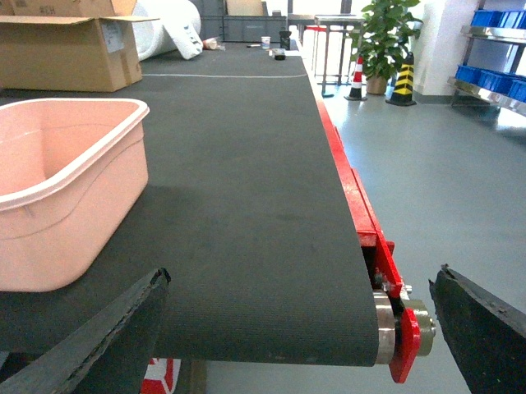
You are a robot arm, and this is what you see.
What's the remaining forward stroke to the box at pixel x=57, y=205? 20.6 cm or so.
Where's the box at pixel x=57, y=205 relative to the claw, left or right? The answer is left.
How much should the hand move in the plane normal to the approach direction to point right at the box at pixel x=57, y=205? It's 22.6 cm to the left and 9.7 cm down.
